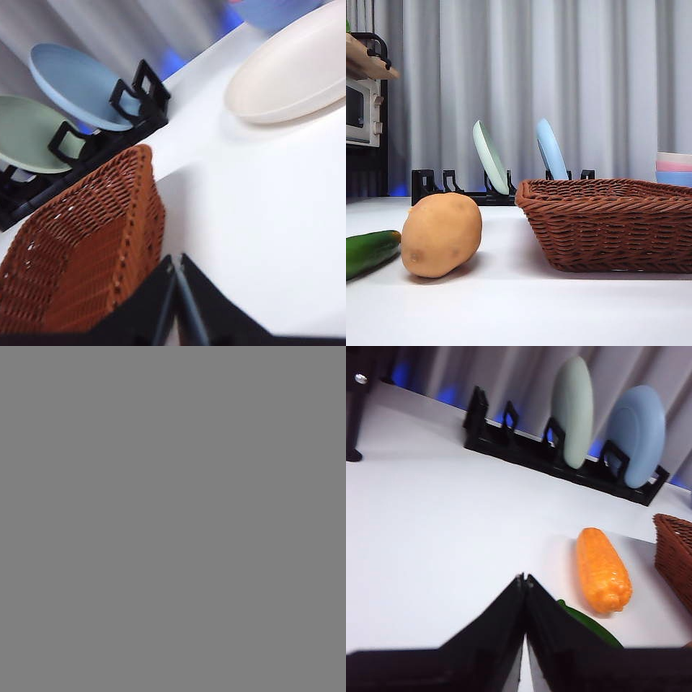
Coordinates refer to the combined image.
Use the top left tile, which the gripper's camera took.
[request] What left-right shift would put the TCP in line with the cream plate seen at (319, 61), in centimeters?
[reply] 15 cm right, roughly.
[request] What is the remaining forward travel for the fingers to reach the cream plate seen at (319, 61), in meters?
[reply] Estimated 0.31 m.
